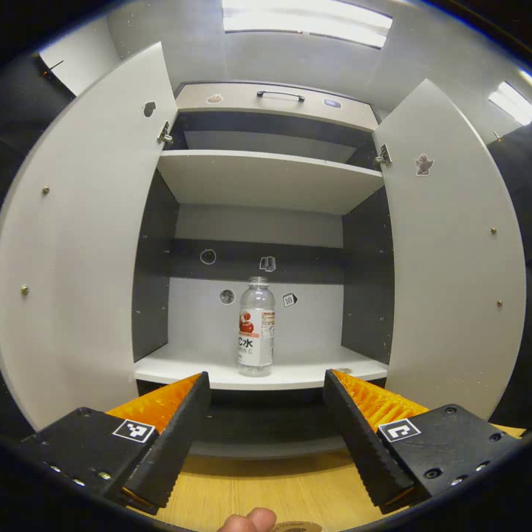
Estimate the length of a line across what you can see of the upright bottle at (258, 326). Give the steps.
Physical size ≈ 5.8 cm
Endpoints: (238, 326), (274, 327)
Size in the image = √((274 - 238)² + (327 - 326)²) = 36 px
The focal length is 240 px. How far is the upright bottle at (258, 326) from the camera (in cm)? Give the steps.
Distance from the camera = focal length × physical size / size in the image = 240 × 5.8 / 36 = 38.7 cm
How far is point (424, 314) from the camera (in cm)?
31.1
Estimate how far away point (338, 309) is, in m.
0.64
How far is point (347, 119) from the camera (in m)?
0.42
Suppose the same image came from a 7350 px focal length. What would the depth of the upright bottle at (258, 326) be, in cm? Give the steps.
Distance from the camera = focal length × physical size / size in the image = 7350 × 5.8 / 36 = 1184.2 cm
